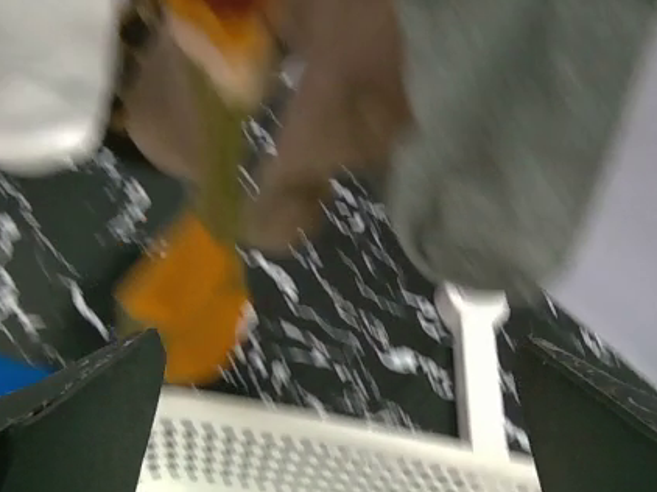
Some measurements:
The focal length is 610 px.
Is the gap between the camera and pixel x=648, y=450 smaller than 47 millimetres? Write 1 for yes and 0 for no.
0
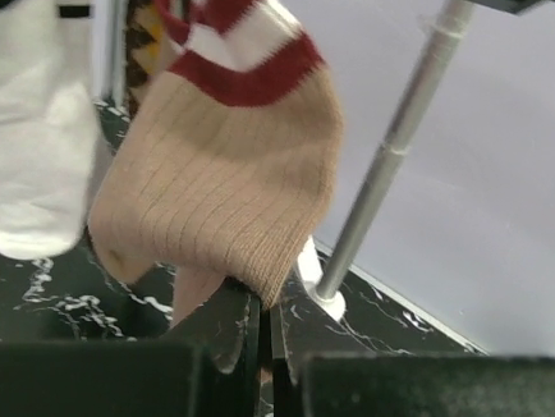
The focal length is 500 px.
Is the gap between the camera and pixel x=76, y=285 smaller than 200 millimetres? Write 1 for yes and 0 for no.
0
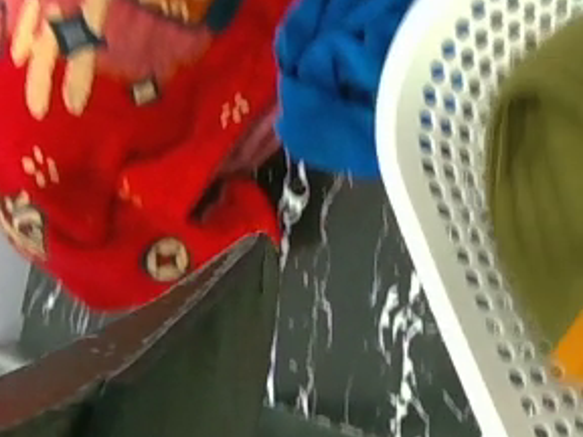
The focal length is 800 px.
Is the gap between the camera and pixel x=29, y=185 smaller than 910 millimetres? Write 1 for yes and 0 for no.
1
